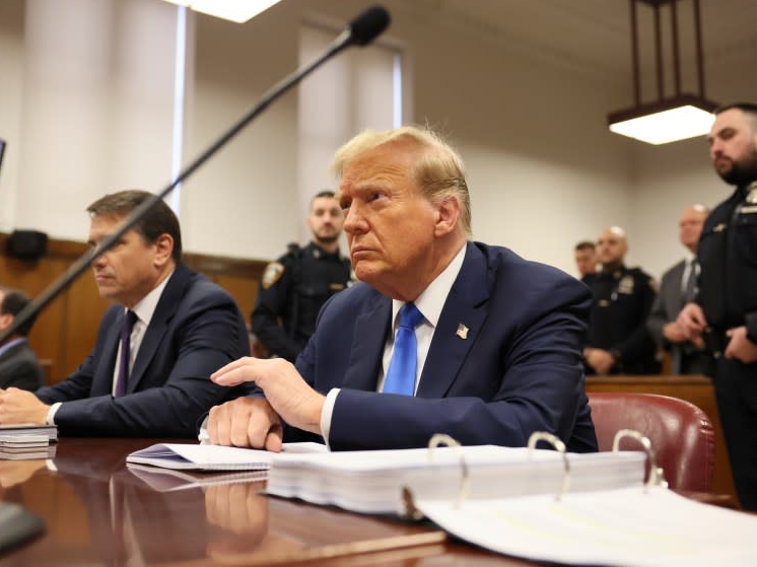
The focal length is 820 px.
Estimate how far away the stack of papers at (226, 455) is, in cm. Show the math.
Edge pixels: (132, 452), (328, 451)
Real size ≈ 27.8 cm
Size in pixels = √((328 − 132)² + (452 − 451)²) = 196 px
Depth = focal length × real size / size in pixels = 820 × 27.8 / 196 = 116.3 cm
